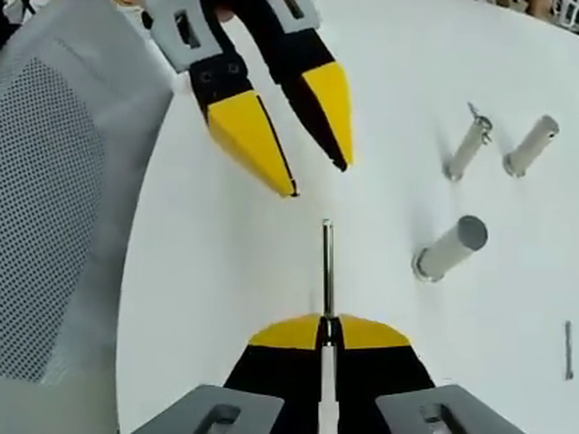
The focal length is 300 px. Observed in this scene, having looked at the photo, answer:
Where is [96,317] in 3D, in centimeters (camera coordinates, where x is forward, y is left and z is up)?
(23.9, 19.4, -10.6)

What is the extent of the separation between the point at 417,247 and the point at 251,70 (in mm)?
232

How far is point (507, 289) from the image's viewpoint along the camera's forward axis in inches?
6.59

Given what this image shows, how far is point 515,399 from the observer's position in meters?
0.132

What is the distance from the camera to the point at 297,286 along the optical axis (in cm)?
18.5

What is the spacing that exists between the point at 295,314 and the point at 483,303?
0.129 m

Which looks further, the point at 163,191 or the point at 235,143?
the point at 163,191

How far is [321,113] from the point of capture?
0.119m

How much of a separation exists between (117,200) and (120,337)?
13.7 cm

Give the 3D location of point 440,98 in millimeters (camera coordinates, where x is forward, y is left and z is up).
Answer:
(247, -147, 114)

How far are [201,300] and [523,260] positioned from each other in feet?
0.777

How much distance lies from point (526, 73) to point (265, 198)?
1.240ft

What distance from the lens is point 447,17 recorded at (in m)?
0.321

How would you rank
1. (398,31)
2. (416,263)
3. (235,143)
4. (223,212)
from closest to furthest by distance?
1. (235,143)
2. (416,263)
3. (223,212)
4. (398,31)

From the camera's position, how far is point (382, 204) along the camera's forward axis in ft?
0.670

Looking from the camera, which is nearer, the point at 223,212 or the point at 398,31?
the point at 223,212

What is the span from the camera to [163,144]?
24.3cm

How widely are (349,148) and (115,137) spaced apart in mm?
232

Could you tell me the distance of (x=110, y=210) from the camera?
250 millimetres

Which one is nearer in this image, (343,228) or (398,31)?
(343,228)

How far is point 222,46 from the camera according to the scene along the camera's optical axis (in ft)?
0.354

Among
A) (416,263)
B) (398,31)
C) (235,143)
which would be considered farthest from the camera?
(398,31)

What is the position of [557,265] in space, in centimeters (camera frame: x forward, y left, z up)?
(16.7, -21.7, -4.9)
